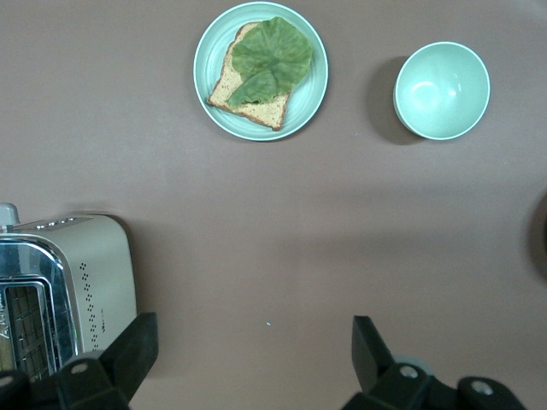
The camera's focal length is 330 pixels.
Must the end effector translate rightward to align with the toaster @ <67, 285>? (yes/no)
no
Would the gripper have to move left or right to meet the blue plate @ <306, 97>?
Looks like right.
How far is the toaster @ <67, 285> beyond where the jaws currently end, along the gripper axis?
Close to 20.1 centimetres.
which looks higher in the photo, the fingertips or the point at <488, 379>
In the photo, the fingertips appear higher than the point at <488, 379>.
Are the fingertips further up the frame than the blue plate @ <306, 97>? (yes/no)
No.
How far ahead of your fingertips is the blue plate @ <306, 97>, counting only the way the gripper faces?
36.2 centimetres more.
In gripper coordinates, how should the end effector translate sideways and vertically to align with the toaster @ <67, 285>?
It's 22.5 centimetres to the left and 4.2 centimetres down in the gripper's frame.
